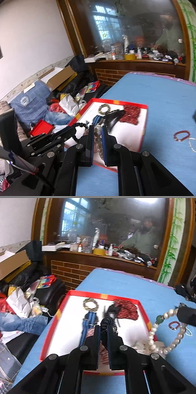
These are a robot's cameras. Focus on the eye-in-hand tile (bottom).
Relative to the camera, the red-rimmed white tray at 144,313 sits at a depth of 0.308 m.
In this photo, of the point at 153,228 and the point at 90,350, the one closer to the camera is the point at 90,350.
From the viewpoint, the point at 43,256 is farther than the point at 37,282 by approximately 0.173 m.
The distance from the camera to the point at 177,332 comes out to 0.273 m.
Taking depth into account, the red-rimmed white tray at 144,313 and the point at 177,332 are 0.162 m apart.
The estimated depth of the point at 65,257 from the camera is 0.928 m.
Between the point at 111,250 and the point at 65,257, the distance is 0.451 m.
The point at 111,250 is at a depth of 0.821 m.
